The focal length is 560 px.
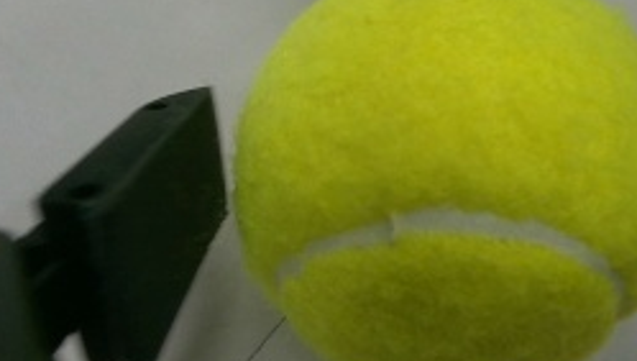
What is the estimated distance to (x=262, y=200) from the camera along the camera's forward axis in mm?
64

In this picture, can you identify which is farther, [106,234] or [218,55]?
[218,55]

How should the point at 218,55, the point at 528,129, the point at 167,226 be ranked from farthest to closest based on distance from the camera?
the point at 218,55, the point at 167,226, the point at 528,129

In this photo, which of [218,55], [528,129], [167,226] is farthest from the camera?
[218,55]

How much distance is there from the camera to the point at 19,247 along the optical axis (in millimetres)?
73

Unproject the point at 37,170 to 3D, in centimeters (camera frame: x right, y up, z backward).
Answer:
(-5.4, 0.2, -11.8)

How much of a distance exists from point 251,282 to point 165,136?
0.040 metres

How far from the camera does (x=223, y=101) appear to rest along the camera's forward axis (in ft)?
0.414

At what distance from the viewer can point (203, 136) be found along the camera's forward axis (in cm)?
9.3

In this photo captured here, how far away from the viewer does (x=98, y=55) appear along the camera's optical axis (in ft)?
0.423

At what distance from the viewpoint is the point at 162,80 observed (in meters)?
0.127

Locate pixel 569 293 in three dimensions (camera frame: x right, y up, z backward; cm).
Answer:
(2.6, -1.2, -5.5)

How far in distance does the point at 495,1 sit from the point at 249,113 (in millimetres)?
31

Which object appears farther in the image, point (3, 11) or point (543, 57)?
point (3, 11)

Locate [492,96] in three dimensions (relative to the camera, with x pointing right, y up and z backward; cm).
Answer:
(1.7, 0.8, -5.1)

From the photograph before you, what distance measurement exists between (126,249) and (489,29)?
0.163 ft

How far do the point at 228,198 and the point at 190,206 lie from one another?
1.9 cm

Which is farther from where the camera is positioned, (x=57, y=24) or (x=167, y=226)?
(x=57, y=24)

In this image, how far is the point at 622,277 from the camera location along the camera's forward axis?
56 mm

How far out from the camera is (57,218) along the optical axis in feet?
0.232

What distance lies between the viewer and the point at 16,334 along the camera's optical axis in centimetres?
5.9
